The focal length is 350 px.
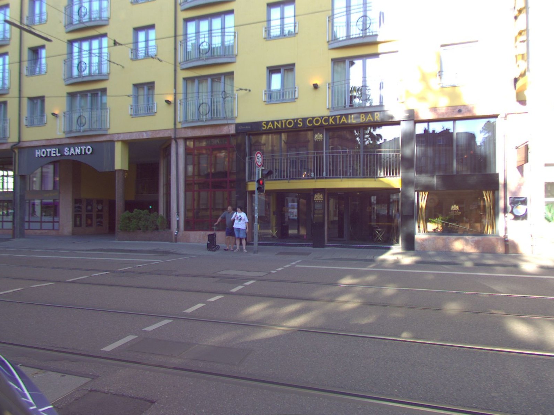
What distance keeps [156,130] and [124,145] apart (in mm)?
2288

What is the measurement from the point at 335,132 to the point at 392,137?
2327mm

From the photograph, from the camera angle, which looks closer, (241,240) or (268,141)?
(241,240)

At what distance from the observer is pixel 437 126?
1309 cm

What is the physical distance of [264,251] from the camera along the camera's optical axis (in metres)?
13.8

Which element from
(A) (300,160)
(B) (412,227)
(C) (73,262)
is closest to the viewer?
(C) (73,262)

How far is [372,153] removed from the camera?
45.0ft

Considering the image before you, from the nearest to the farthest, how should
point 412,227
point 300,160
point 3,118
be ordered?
point 412,227, point 300,160, point 3,118

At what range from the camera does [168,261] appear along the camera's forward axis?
36.0 feet

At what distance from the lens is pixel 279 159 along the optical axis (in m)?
15.0

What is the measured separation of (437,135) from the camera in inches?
517

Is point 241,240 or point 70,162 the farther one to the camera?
point 70,162

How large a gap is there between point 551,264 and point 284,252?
832 centimetres

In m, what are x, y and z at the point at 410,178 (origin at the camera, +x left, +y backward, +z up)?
(-5.07, -12.89, 1.05)

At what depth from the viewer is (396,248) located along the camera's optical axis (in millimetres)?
13193

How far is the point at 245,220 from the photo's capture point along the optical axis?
13637mm

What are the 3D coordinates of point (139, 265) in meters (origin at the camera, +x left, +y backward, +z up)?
(3.93, -10.11, -1.63)

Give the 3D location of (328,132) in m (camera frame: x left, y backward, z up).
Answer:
(-2.20, -14.43, 3.07)

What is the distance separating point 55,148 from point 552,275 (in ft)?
72.3

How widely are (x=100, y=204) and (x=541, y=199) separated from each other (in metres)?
25.0

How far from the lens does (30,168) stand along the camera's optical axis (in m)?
19.7

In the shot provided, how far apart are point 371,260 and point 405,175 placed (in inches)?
152

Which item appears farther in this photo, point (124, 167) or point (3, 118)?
point (3, 118)
